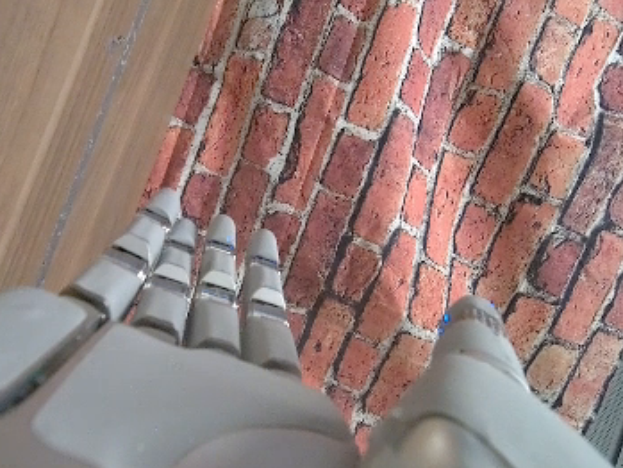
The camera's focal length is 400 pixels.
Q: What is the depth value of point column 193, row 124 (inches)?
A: 25.0
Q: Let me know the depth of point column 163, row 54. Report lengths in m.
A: 0.462
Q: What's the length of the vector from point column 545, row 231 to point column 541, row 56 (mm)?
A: 255
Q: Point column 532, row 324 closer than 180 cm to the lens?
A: Yes
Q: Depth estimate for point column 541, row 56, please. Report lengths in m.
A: 0.705
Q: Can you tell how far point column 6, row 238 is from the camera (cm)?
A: 25.1
